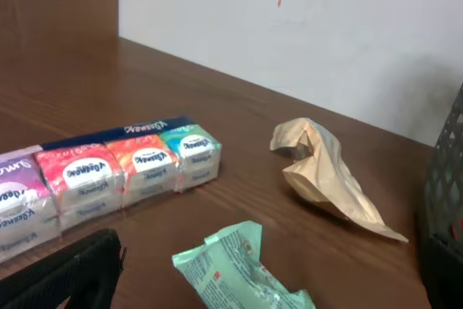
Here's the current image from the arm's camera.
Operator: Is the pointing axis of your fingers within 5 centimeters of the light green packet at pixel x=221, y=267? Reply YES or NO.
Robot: NO
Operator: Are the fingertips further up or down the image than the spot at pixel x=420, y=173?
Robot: Down
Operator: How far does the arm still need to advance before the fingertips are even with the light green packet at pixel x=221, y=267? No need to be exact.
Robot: Approximately 10 centimeters
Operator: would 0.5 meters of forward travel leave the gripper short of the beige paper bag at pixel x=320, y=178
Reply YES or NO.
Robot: NO
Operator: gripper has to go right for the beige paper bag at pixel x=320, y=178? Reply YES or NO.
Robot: YES
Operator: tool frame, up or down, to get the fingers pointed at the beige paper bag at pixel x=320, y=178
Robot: Down
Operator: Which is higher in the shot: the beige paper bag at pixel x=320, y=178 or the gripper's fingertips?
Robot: The beige paper bag at pixel x=320, y=178
